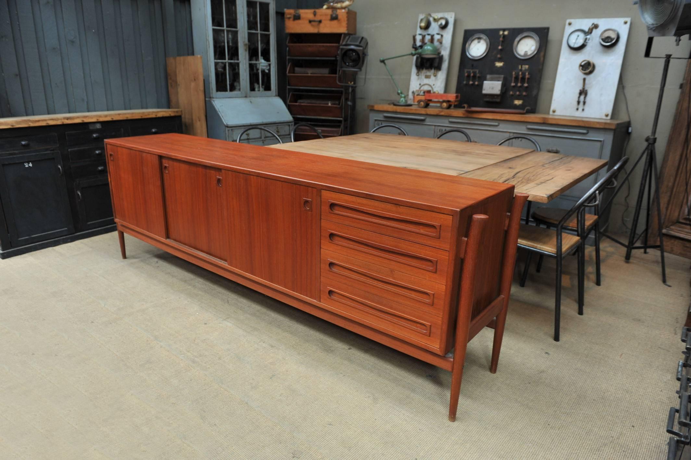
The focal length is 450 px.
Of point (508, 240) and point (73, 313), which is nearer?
point (508, 240)

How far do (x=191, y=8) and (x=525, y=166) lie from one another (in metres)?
3.72

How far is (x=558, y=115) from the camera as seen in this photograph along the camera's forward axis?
4.18 metres

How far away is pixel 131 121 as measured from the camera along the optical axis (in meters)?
3.80

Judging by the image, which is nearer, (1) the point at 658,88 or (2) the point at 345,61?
(1) the point at 658,88

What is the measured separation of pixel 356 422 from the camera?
1722 millimetres

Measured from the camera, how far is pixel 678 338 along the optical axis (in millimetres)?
2375

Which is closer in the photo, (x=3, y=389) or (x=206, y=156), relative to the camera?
(x=3, y=389)

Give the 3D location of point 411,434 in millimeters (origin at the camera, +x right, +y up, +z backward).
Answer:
(244, -759, -1667)

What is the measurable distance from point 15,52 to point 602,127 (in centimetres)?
460

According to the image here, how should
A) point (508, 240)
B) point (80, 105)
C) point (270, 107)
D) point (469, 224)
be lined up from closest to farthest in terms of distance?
point (469, 224) → point (508, 240) → point (80, 105) → point (270, 107)

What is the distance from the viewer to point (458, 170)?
2.31 metres

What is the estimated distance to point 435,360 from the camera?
1705 millimetres

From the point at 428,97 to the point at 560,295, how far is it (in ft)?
8.63

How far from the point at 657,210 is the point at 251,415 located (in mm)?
3160

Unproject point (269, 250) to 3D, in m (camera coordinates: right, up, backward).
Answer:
(-0.36, -0.10, -2.15)

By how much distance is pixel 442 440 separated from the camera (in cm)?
164

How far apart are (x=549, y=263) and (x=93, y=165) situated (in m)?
3.65

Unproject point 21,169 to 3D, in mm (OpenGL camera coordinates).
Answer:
(-2290, 428, -3176)

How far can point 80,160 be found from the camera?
3.51m

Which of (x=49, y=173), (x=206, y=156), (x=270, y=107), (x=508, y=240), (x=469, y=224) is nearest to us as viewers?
(x=469, y=224)

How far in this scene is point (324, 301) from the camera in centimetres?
199

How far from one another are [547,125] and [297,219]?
279 cm
